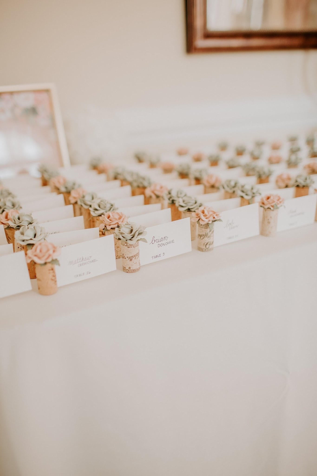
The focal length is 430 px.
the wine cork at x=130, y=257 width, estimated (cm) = 2.2
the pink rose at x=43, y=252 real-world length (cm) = 3.8
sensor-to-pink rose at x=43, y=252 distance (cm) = 47.7
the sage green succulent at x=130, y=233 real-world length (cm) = 3.9
